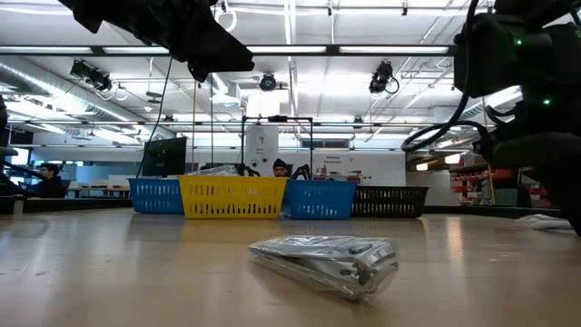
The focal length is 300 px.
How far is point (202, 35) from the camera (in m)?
0.346
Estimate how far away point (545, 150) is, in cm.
24.9
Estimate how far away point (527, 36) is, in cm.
27.1
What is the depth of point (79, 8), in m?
0.351
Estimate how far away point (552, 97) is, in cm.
29.3
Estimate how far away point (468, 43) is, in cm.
29.2
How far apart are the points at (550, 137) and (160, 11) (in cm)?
36.3
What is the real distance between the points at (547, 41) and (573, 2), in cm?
4.5
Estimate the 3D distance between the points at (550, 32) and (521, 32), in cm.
5.3
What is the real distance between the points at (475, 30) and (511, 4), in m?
0.087
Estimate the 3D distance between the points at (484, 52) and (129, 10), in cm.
38.3
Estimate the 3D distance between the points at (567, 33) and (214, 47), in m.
0.363
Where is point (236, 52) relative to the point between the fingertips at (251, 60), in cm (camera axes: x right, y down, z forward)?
-1.5, -0.2, -2.2
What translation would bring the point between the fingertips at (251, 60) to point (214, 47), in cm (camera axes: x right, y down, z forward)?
-3.9, -0.4, -3.1
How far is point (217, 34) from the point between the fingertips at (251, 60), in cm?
5.0
